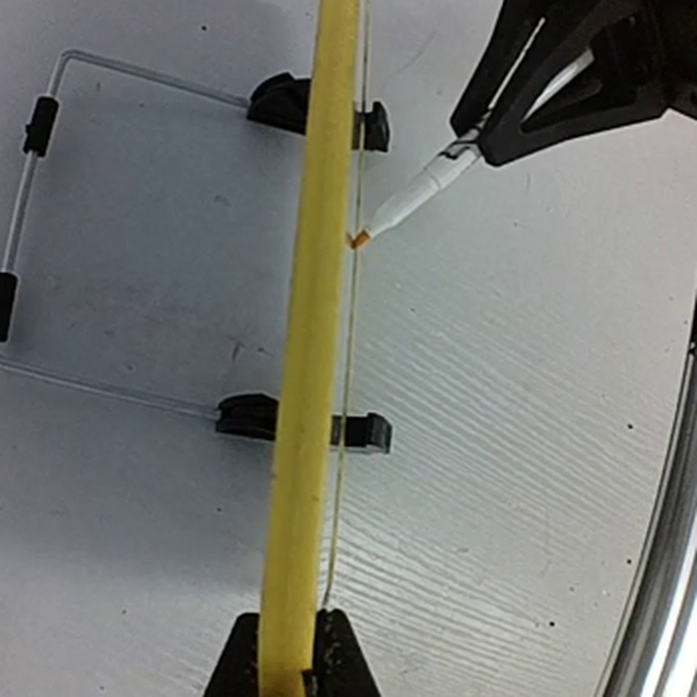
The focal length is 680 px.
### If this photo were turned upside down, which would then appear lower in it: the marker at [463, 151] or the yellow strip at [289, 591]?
The marker

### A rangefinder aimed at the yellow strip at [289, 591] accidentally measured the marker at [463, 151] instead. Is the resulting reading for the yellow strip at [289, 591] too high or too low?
Too high

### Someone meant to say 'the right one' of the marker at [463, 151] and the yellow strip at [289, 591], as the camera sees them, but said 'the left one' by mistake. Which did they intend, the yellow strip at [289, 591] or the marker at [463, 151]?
The marker

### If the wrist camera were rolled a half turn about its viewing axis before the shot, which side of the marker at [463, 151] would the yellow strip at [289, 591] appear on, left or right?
Right

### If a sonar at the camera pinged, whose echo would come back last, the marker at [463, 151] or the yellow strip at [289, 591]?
The marker

